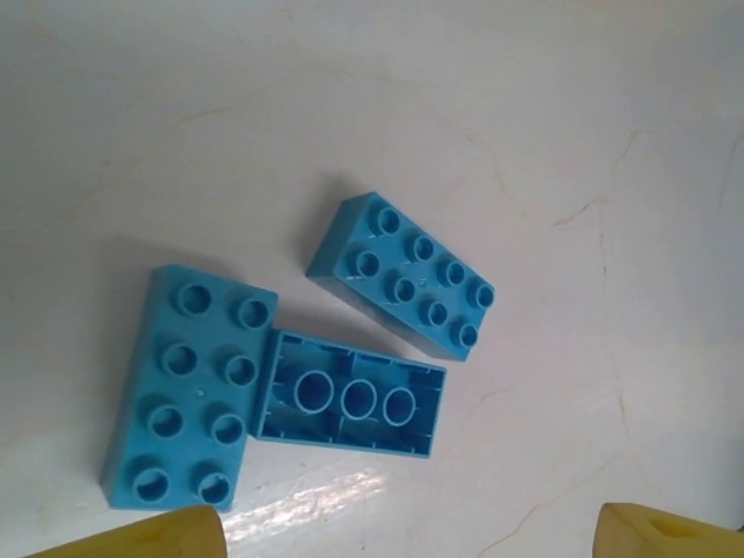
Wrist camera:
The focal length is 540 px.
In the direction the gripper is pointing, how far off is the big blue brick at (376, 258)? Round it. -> 4 inches.
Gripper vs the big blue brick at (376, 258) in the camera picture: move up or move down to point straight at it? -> Up.
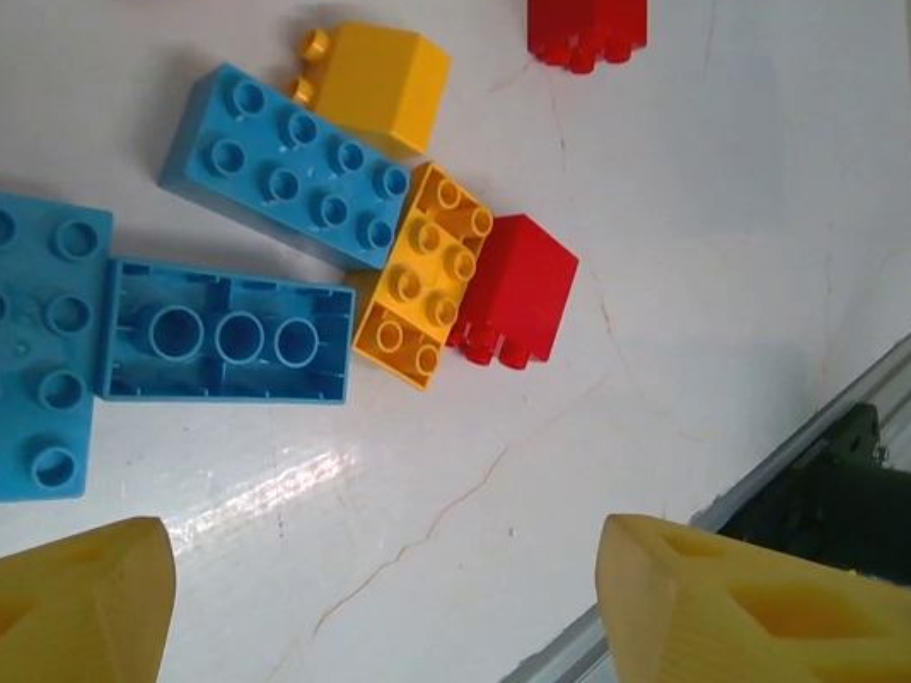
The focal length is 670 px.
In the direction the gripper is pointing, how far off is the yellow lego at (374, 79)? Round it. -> 5 inches.
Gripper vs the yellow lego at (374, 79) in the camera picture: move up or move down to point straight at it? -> Up.
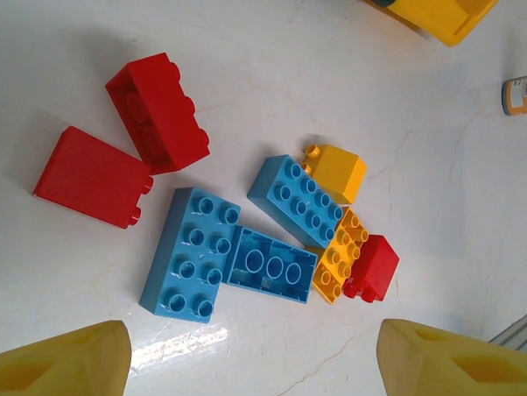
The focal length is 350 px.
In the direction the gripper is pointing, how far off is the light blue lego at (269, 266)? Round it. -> 4 inches.
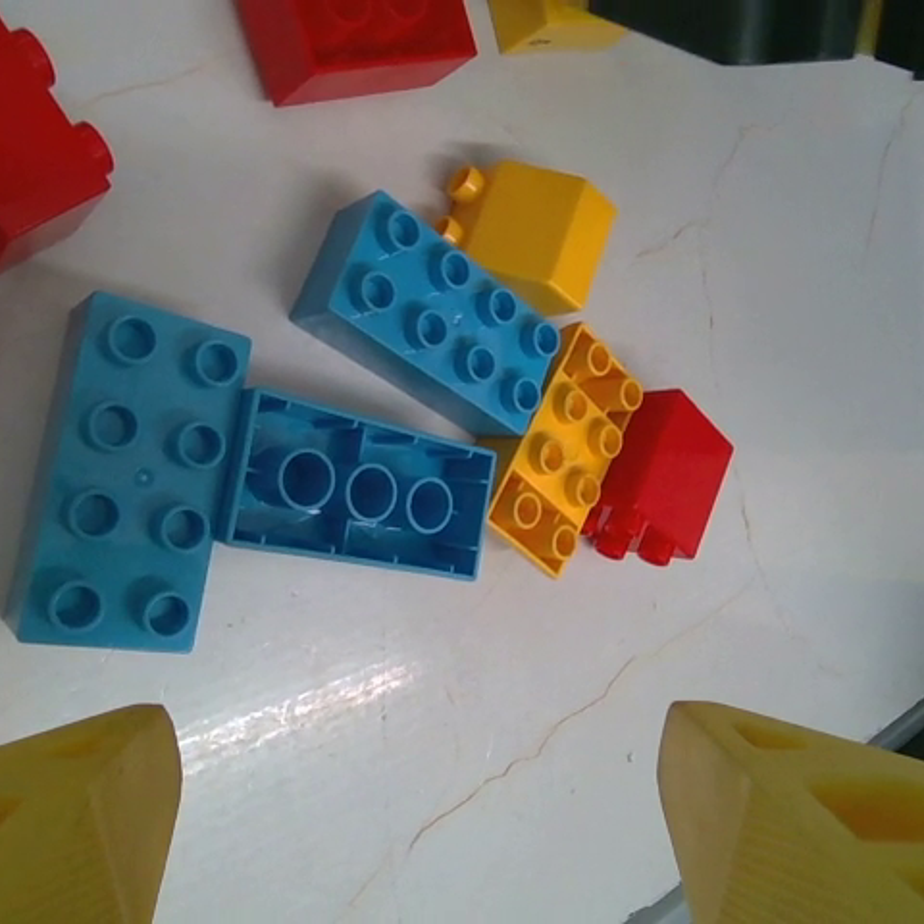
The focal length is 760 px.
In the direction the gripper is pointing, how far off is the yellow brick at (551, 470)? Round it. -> 4 inches.
